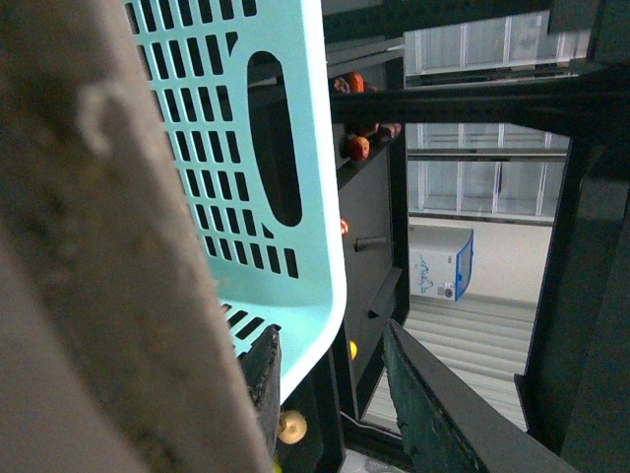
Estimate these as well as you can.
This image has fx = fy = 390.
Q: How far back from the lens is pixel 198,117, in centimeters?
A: 26.0 centimetres
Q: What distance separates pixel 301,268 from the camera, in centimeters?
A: 27.0 centimetres
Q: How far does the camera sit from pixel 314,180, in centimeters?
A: 23.6 centimetres
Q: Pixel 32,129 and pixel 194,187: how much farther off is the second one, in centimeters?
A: 25.6 centimetres
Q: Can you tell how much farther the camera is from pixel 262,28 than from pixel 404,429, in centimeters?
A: 12.3 centimetres
